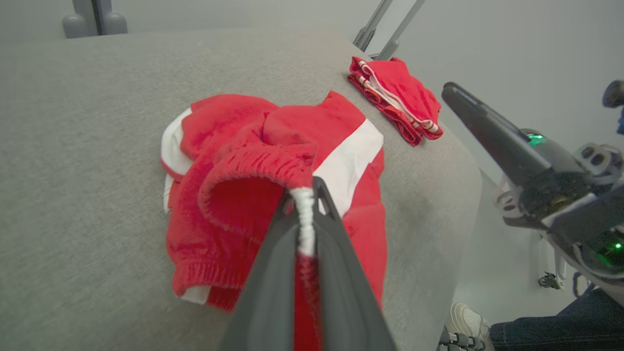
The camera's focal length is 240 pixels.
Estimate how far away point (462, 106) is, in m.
0.165
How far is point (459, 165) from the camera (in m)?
0.410
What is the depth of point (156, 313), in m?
0.141
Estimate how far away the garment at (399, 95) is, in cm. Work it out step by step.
Real size ≈ 17.8 cm
Edge pixels: (368, 62), (439, 137)
Apparent size = √((439 − 368)² + (137 − 62)²) = 103 px
Distance from the camera = focal length × real size ÷ apparent size = 240 × 17.8 ÷ 103 = 41.5 cm
